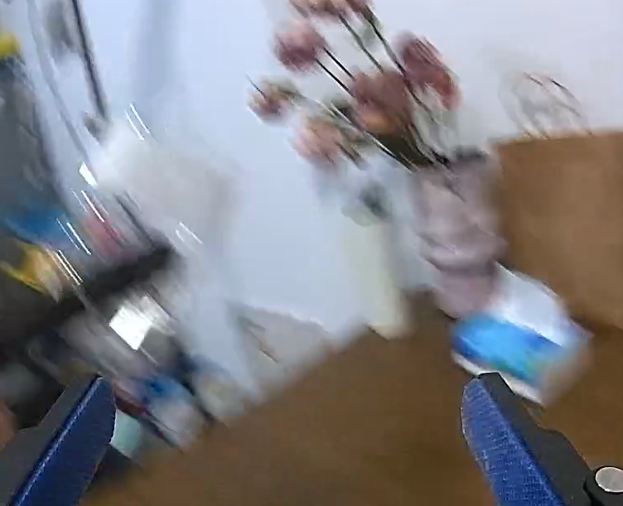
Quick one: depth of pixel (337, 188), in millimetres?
Looks like 1028 mm.

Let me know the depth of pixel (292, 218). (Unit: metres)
Depth: 1.175 m.

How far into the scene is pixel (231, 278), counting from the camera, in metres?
Its depth is about 1.494 m.

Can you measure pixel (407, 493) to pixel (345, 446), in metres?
Roughly 0.113 m.

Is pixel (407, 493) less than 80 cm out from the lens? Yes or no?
yes

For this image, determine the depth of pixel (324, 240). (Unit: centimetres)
112.4 cm.

